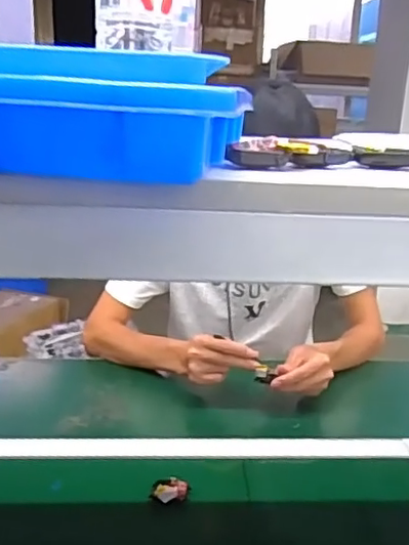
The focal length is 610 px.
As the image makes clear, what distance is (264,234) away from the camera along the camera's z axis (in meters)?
0.331

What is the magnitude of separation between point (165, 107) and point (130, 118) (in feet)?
0.056

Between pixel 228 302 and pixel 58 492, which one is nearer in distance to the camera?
pixel 58 492

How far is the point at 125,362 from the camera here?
3.382ft

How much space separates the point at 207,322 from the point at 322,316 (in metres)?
0.251

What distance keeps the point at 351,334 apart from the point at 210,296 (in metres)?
0.269

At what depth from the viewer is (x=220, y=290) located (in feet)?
3.791

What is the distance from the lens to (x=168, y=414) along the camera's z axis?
0.969 m

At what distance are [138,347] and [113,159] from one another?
76.2 centimetres

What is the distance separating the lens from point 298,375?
883 millimetres

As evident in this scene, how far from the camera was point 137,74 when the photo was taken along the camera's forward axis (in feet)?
0.985

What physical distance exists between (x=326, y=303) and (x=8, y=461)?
71.3cm

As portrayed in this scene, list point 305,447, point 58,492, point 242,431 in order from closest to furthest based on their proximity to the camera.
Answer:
point 58,492 → point 305,447 → point 242,431

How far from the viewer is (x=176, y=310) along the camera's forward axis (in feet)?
3.858

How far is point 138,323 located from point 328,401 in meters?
0.901

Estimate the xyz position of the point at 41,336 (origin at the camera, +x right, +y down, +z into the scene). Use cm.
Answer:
(-48.1, 19.2, 182.1)

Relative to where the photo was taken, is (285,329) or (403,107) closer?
(285,329)

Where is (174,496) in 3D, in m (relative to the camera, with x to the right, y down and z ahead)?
(-0.035, 0.263, 0.702)

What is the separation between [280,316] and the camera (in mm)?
1147

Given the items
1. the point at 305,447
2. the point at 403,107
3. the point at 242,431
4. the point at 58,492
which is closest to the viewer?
the point at 58,492

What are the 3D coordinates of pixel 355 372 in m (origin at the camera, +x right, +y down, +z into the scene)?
(0.273, 0.181, 1.091)

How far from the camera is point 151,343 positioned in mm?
1021

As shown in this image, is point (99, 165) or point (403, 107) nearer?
point (99, 165)
